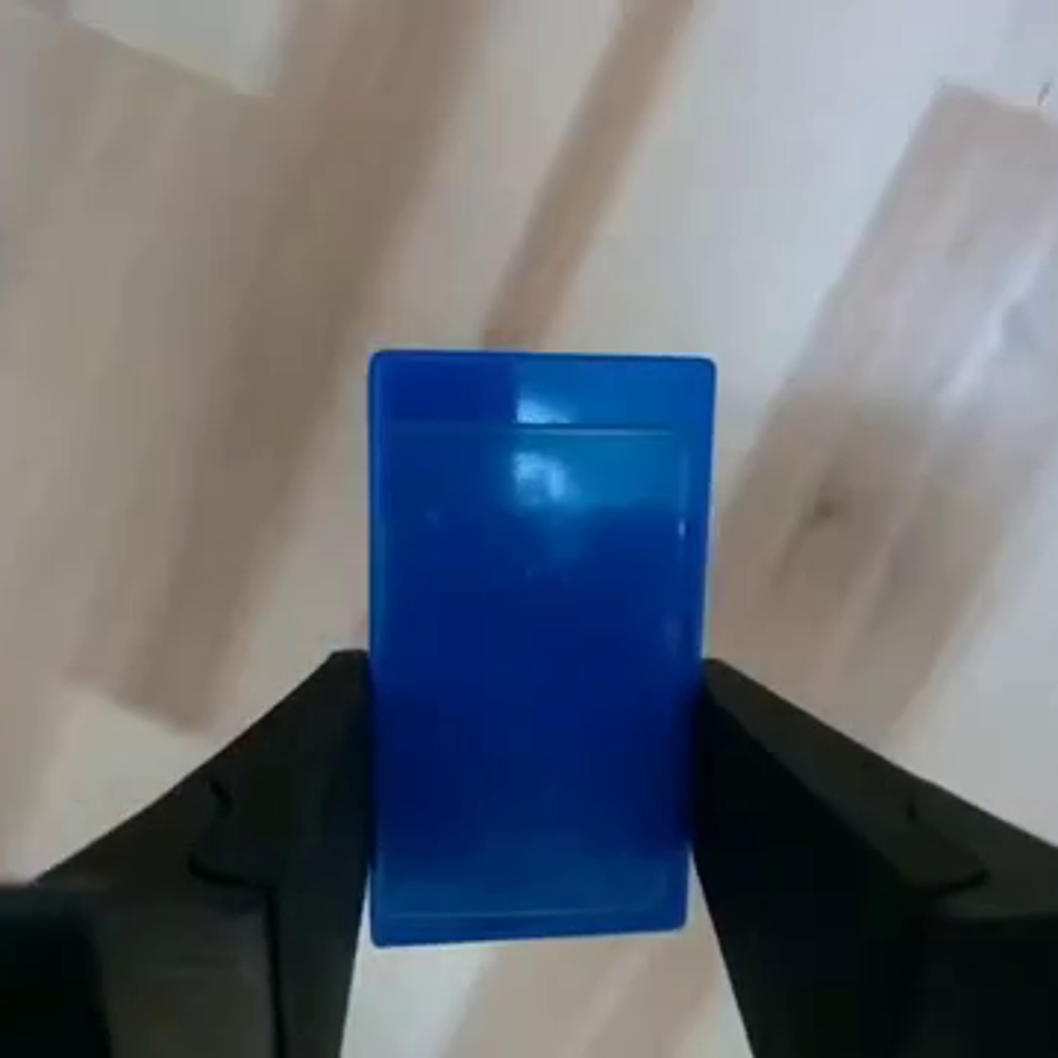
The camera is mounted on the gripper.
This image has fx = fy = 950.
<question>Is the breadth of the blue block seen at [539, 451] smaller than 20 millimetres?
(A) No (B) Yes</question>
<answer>A</answer>
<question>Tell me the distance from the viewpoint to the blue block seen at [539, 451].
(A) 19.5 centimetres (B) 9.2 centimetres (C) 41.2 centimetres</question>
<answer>B</answer>
